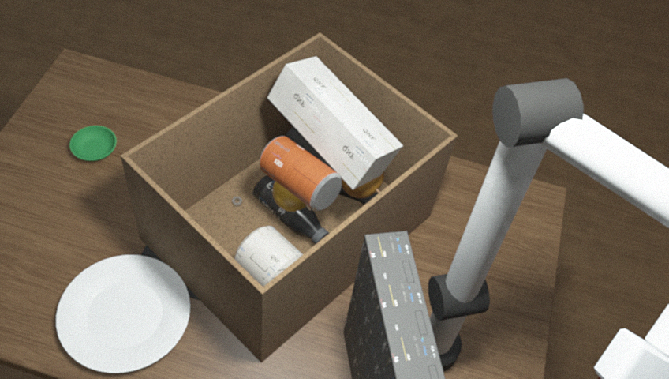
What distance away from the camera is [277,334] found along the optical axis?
108.1 cm

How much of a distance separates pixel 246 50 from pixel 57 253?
1.722 meters

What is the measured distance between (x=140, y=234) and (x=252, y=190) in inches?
8.25

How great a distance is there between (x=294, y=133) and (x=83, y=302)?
17.84 inches

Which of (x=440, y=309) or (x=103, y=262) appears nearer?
(x=440, y=309)

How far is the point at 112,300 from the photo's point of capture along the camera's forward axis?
3.752 feet

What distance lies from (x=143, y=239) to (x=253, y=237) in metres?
0.199

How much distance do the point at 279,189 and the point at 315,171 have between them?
0.105 meters

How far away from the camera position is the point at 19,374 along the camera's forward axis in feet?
6.489

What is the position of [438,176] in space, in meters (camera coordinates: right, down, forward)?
(0.167, -0.021, 1.182)

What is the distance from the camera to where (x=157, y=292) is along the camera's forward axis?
3.797 feet

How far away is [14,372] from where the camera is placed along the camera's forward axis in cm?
198.0

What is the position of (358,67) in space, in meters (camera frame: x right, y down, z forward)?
(0.039, -0.199, 1.196)

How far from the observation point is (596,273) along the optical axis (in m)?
2.330

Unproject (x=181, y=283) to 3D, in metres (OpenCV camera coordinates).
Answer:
(-0.241, 0.149, 1.159)

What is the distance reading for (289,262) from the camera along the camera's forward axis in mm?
1118

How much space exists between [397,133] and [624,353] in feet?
1.953

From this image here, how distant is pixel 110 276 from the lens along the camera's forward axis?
116.2 cm

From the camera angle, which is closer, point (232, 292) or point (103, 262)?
point (232, 292)

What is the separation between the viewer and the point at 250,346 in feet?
3.617

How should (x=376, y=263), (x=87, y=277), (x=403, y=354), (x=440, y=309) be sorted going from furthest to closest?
1. (x=87, y=277)
2. (x=440, y=309)
3. (x=376, y=263)
4. (x=403, y=354)

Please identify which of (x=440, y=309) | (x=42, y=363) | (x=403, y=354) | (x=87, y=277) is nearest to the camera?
(x=403, y=354)
